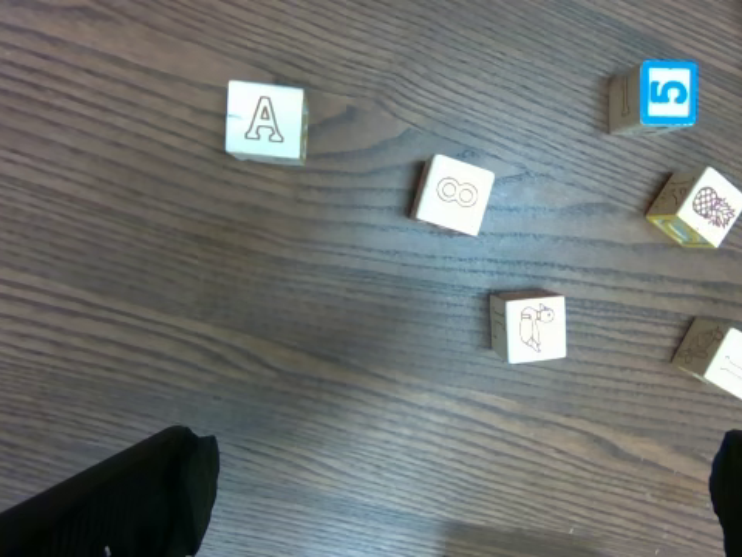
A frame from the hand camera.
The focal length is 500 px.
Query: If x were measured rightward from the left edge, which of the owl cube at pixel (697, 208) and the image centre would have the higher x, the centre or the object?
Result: the object
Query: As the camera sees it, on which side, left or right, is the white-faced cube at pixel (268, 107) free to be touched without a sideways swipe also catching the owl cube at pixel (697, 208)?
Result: left
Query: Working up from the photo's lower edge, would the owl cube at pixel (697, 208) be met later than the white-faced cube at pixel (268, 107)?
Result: no
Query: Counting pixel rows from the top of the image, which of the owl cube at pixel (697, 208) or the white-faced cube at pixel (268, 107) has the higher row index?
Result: the owl cube
